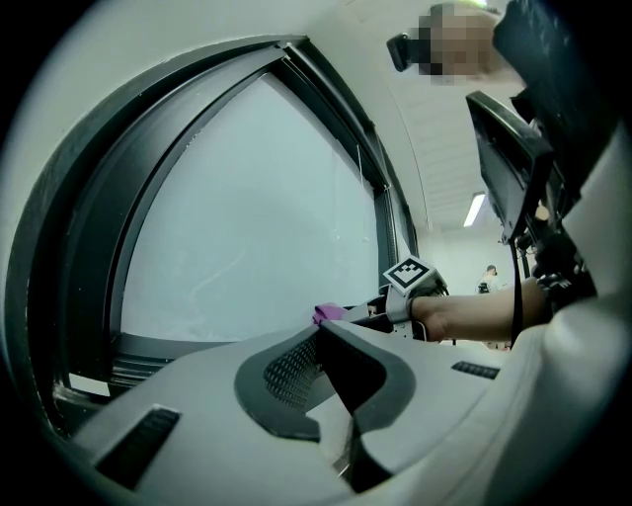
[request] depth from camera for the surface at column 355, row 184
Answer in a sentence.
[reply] Relative to the camera, the surface at column 355, row 184 sits at a depth of 641 millimeters.
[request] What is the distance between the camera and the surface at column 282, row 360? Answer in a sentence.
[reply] The surface at column 282, row 360 is at a depth of 65 millimeters.
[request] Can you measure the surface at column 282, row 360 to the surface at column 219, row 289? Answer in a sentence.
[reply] As the crow flies, the surface at column 282, row 360 to the surface at column 219, row 289 is 170 millimeters.
